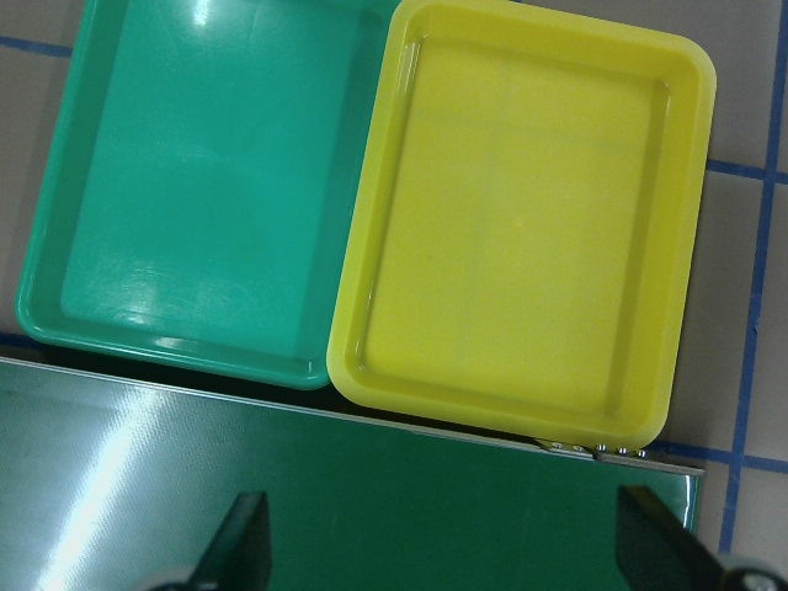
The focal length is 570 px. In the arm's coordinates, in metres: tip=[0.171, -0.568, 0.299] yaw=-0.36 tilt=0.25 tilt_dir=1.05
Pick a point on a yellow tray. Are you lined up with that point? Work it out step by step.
Yellow tray: at (512, 288)
Where the gripper would land: (403, 424)
Error right in the image: about 0.094 m
Error up in the image: about 0.100 m
Image right, in the arm's axes = (cos(yaw), sin(yaw)) = (cos(-0.36), sin(-0.36)) = (0.936, -0.352)
Image up, in the arm's axes = (-sin(yaw), cos(yaw)) = (0.352, 0.936)
Move = error right * image right + error up * image up = 0.094 * (0.936, -0.352) + 0.100 * (0.352, 0.936) = (0.123, 0.061) m
Target = tip + move = (0.171, -0.568) + (0.123, 0.061) = (0.294, -0.507) m
Length of the move = sqrt(0.123^2 + 0.061^2) = 0.137 m
Lined up (within 0.02 m)? 0.137 >= 0.02, so no
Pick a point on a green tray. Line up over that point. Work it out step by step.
Green tray: at (198, 193)
Where the gripper would land: (403, 424)
Error right in the image: about -0.157 m
Error up in the image: about 0.182 m
Image right, in the arm's axes = (cos(yaw), sin(yaw)) = (cos(-0.36), sin(-0.36)) = (0.936, -0.352)
Image up, in the arm's axes = (-sin(yaw), cos(yaw)) = (0.352, 0.936)
Move = error right * image right + error up * image up = -0.157 * (0.936, -0.352) + 0.182 * (0.352, 0.936) = (-0.083, 0.226) m
Target = tip + move = (0.171, -0.568) + (-0.083, 0.226) = (0.088, -0.342) m
Length of the move = sqrt((-0.083)^2 + 0.226^2) = 0.241 m
Already lined up (within 0.02 m)? 0.241 >= 0.02, so no
